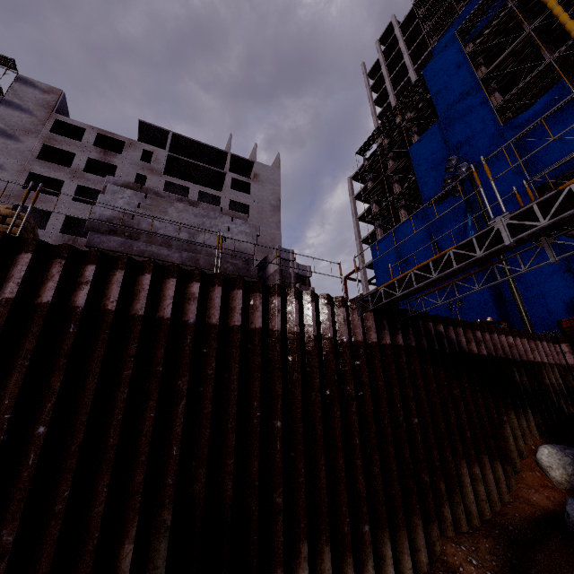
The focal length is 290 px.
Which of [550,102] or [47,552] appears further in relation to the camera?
[550,102]

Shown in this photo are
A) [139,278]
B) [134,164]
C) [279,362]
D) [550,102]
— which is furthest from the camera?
[134,164]

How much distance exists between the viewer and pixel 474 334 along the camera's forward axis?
1042 centimetres

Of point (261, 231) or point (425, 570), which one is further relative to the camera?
point (261, 231)

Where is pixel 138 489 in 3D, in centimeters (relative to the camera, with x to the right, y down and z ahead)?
(-240, 326, 463)

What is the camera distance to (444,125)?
28062 mm

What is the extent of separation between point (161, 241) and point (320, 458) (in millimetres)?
6254

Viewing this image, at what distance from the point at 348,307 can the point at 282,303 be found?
2.18 metres

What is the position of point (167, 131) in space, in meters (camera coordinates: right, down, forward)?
(-16.04, -20.84, 38.44)

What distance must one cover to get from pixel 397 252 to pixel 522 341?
795 inches

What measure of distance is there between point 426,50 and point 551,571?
193 ft

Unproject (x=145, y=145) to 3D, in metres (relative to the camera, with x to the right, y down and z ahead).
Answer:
(-17.60, -17.60, 35.75)

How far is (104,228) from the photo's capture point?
22.0 ft

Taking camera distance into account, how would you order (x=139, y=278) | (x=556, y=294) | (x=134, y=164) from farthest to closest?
(x=134, y=164), (x=556, y=294), (x=139, y=278)

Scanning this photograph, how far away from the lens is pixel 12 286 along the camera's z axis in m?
4.94

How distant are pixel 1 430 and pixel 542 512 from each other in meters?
11.8

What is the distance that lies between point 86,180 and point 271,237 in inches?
846

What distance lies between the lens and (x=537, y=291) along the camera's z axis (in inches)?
743

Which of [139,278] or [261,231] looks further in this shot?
[261,231]

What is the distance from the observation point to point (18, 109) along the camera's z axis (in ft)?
100

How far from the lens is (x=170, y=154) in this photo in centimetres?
3709

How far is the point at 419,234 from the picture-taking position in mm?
28578

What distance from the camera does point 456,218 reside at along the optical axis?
2486cm
